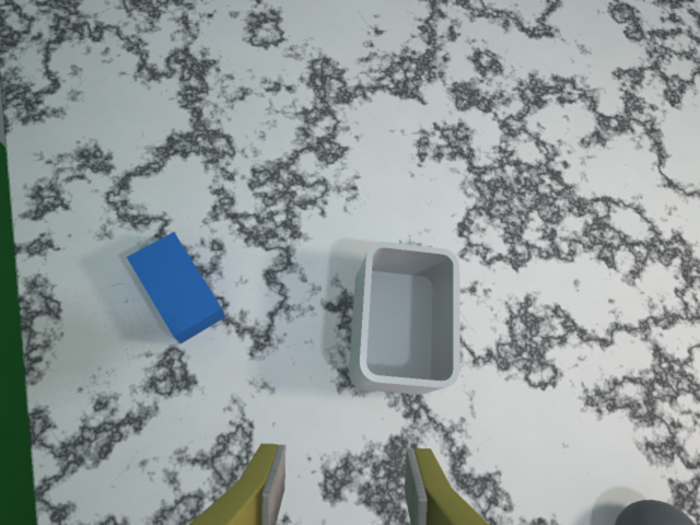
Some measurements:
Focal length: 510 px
### Please report the distance between the lens and the block near (176, 288). I need it in centimeters.
43.7 centimetres

### In this picture, how far from the camera is the spot at (252, 311) (centimeters)?
47.3 centimetres

### Need depth of the bin near (406, 319) from the camera. I need it in centimeters.
48.6 centimetres

### Check if the spot at (111, 478) is closer to camera than the spot at (391, 172).
yes

### Depth ordering question: the spot at (289, 127) in front of the spot at (218, 483) relative to the camera?
no

### For this image, determine the depth of the spot at (59, 32). I need it in centimeters.
54.3 centimetres

